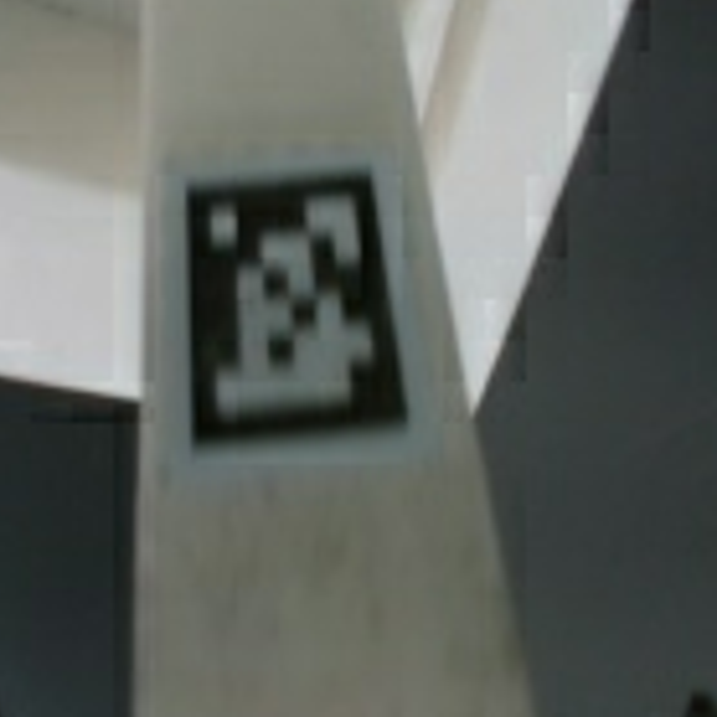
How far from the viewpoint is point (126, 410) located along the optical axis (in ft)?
0.591

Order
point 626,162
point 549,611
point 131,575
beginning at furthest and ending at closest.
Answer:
point 549,611, point 131,575, point 626,162

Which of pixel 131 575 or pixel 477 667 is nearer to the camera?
pixel 477 667

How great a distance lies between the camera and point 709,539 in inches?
9.13

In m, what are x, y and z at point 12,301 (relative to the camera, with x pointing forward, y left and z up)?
(0.126, 0.055, 0.005)

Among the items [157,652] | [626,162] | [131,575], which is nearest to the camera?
[157,652]

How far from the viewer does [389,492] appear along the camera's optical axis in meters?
0.069

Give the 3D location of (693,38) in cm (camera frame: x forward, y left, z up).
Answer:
(16.1, -6.3, 3.4)

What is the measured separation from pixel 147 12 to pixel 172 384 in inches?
1.36

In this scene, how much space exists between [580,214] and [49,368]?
0.355 ft

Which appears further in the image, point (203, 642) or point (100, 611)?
point (100, 611)

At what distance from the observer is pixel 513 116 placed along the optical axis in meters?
0.124

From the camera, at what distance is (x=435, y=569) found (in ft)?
0.217

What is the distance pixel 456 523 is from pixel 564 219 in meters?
0.115

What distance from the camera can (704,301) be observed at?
19.2cm

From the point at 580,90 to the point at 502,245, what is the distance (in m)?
0.019

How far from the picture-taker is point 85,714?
0.229 meters

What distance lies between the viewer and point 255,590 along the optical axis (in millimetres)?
64

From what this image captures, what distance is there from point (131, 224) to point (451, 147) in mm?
50

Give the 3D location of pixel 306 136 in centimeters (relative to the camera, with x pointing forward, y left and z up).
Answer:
(8.6, 0.5, 1.3)

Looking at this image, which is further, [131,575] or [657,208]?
[131,575]

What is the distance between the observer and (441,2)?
0.115 metres
